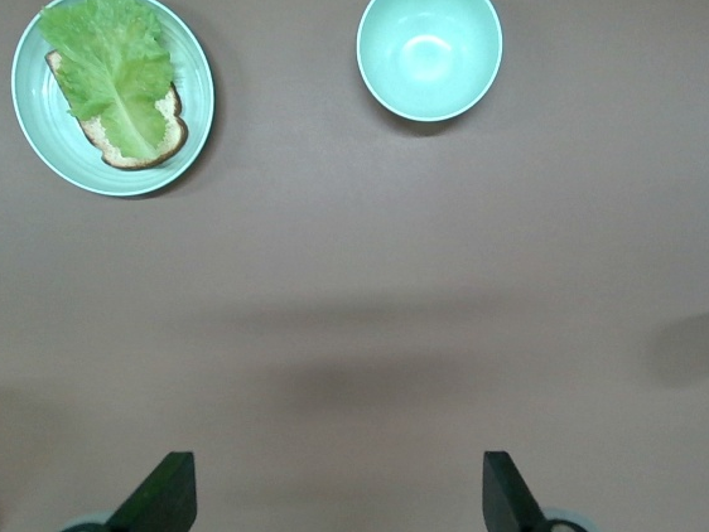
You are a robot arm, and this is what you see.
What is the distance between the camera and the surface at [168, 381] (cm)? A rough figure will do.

approximately 56 cm

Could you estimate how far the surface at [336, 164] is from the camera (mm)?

approximately 522 mm

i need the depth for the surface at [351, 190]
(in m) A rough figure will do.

approximately 0.52 m

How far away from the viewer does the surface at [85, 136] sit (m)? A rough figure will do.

approximately 0.52 m

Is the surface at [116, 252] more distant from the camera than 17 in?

yes

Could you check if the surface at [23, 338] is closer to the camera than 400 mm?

no

